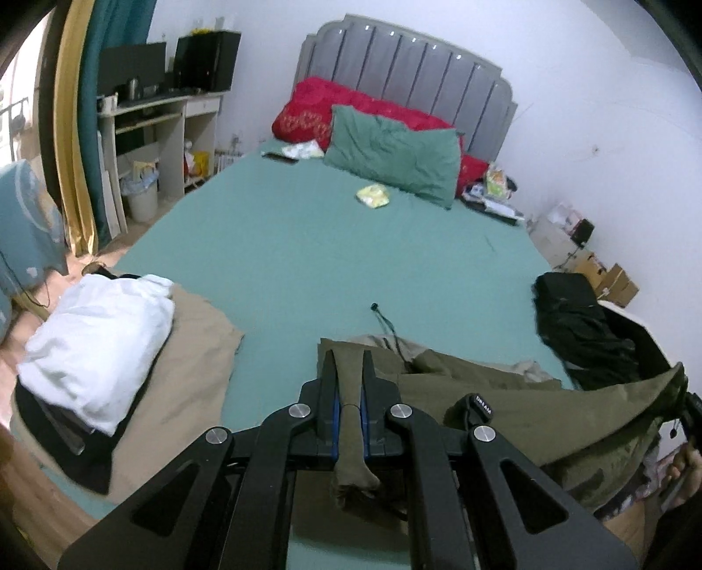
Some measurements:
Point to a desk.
[167, 114]
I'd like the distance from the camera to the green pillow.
106.4 centimetres.
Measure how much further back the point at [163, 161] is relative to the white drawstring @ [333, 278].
I don't see the white drawstring anywhere in the frame.
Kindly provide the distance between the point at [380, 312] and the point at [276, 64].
174.9 centimetres.
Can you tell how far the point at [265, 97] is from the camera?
144.4 centimetres.
